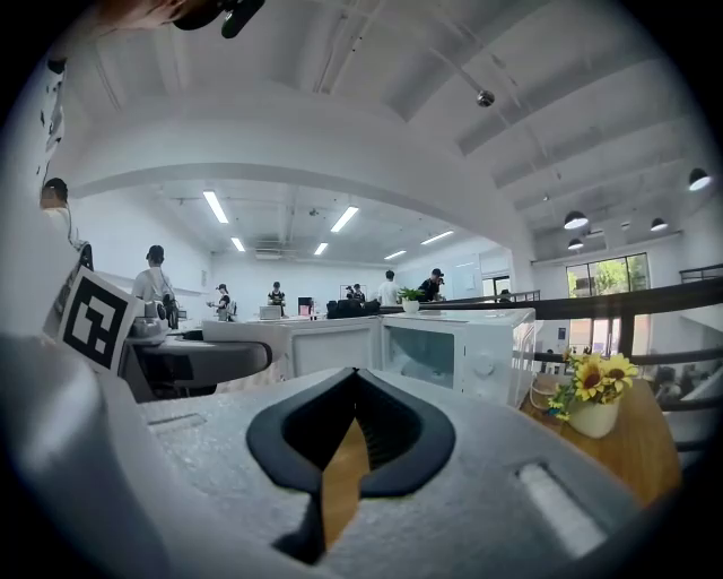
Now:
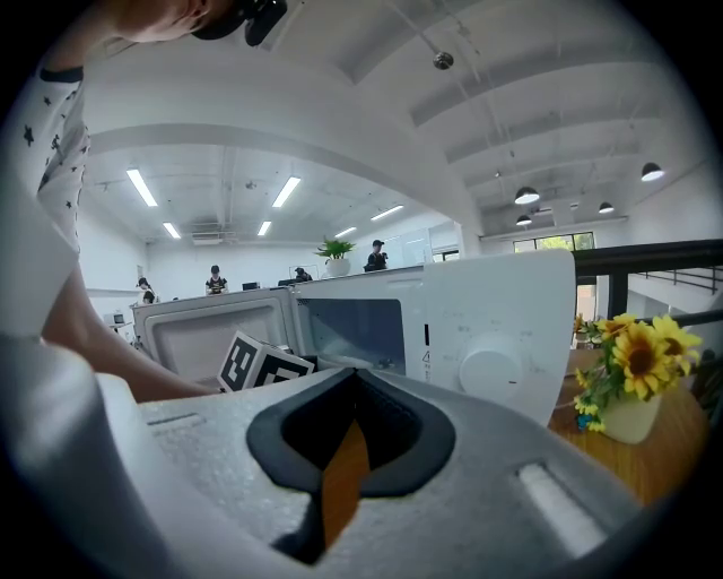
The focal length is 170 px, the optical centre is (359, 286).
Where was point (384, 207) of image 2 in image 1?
[435, 232]
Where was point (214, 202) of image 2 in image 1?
[277, 223]
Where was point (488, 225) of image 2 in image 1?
[540, 249]
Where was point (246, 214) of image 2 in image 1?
[306, 236]
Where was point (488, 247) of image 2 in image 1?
[541, 272]
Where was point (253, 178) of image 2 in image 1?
[315, 206]
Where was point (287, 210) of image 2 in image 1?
[343, 234]
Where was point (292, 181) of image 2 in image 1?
[350, 210]
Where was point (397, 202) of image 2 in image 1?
[447, 228]
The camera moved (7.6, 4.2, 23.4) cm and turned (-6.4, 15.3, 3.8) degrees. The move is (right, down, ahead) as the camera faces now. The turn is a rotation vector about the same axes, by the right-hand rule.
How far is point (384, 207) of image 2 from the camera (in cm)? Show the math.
Same point in image 1: (435, 232)
Lens distortion: small
Corrected for the turn = (435, 232) rotated by (6.4, -15.3, -3.8) degrees = (383, 212)
Shift in y = 212 - 207 = 5 px, too small to triangulate
Depth ≈ 475.0 cm
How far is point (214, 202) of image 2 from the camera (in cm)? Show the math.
Same point in image 1: (277, 223)
Lens distortion: too large to triangulate
Depth ≈ 309.4 cm
